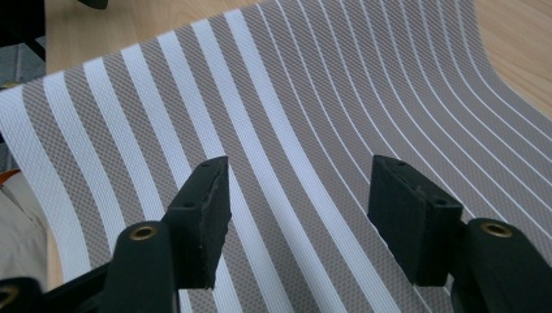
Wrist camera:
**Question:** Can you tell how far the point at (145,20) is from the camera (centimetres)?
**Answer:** That's 28.1 centimetres.

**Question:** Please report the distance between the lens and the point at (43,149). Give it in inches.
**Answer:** The point at (43,149) sits about 6.4 inches away.

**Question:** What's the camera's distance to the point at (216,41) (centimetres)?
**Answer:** 18.9 centimetres from the camera.

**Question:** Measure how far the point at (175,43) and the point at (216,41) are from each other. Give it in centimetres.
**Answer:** approx 2.7 centimetres

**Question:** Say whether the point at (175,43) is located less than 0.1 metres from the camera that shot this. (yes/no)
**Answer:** No.

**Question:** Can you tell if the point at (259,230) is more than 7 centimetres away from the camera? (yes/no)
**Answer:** Yes.

